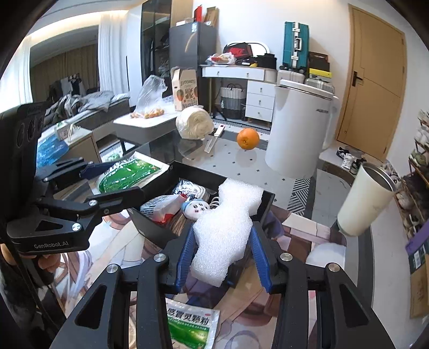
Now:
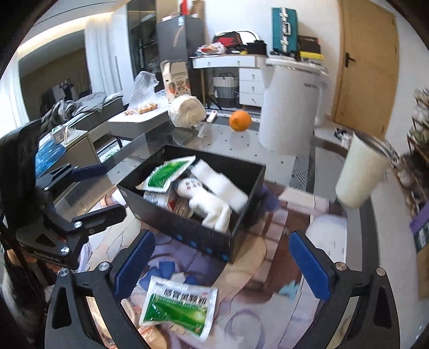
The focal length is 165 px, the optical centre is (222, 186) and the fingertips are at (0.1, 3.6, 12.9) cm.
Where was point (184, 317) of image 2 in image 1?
[186, 336]
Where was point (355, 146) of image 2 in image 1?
[362, 177]
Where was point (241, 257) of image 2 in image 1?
[244, 281]
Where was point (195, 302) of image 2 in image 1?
[198, 322]
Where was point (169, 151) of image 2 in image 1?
[178, 168]
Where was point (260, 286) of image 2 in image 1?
[260, 310]
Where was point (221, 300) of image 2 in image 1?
[223, 321]
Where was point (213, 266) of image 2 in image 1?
[216, 289]
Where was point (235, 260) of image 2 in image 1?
[237, 284]
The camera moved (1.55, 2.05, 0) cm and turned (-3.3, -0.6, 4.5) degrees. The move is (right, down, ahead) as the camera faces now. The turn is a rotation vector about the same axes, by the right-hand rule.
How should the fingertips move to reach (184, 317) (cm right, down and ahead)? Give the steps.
Match in image 1: (186, 336)
Lens distortion: too large to triangulate
Depth by eye ≈ 13.2 cm
Right of the camera ≈ -4.1 cm
Down from the camera ≈ 14.1 cm
Offset = (right, down, depth) − fingertips = (-4.1, 14.1, 13.2) − (0.1, 3.6, 12.9) = (-4.2, 10.5, 0.3) cm
Between the fingers? no
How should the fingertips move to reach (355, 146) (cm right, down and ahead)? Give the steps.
Match in image 1: (362, 177)
Lens distortion: too large to triangulate
Depth by eye ≈ 18.9 cm
Right of the camera ≈ 20.7 cm
Down from the camera ≈ -6.2 cm
Offset = (right, down, depth) − fingertips = (20.7, -6.2, 18.9) − (0.1, 3.6, 12.9) = (20.6, -9.8, 6.0) cm
Between the fingers? no
